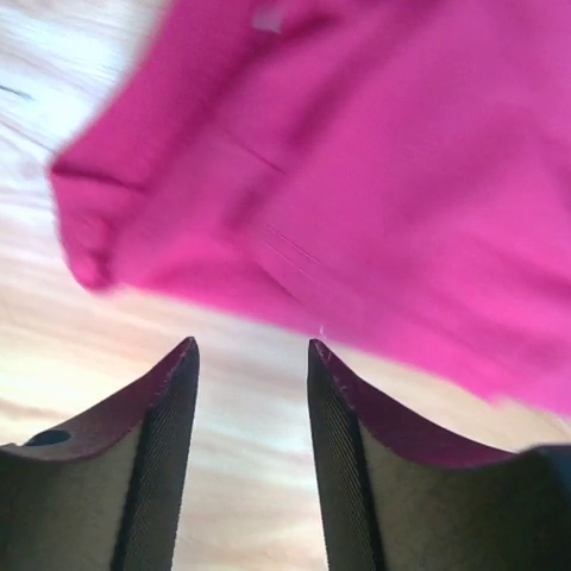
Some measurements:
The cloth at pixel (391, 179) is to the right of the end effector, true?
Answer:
yes
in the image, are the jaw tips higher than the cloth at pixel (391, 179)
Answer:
no
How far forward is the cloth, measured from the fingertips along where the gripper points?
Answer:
2.7 in
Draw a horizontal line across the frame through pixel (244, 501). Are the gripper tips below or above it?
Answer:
above
